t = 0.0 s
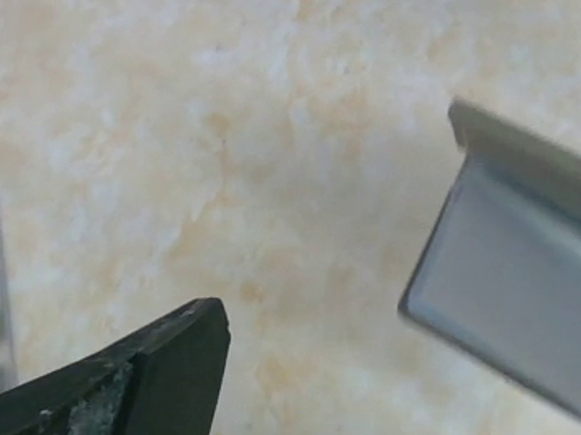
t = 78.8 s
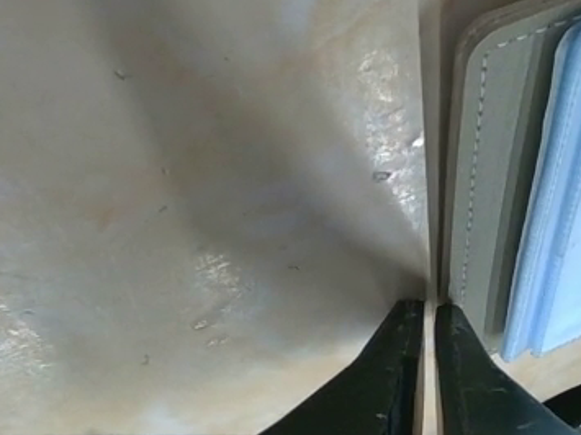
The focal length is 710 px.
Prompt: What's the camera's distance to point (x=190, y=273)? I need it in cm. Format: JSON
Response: {"result_cm": 11.6}

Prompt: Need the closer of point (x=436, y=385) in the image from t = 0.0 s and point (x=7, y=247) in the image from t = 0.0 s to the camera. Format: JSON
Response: {"result": "point (x=436, y=385) in the image from t = 0.0 s"}

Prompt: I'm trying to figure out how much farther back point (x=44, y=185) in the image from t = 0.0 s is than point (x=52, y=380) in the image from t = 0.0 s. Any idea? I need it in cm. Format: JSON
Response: {"result_cm": 33.3}

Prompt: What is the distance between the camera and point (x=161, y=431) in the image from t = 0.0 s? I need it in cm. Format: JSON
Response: {"result_cm": 12.0}

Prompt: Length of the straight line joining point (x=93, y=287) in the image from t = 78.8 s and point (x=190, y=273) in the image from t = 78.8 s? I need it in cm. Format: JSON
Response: {"result_cm": 1.4}

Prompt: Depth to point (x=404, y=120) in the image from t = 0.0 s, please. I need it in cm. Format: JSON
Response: {"result_cm": 44.0}

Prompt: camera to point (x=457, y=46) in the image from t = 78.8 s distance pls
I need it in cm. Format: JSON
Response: {"result_cm": 9.8}

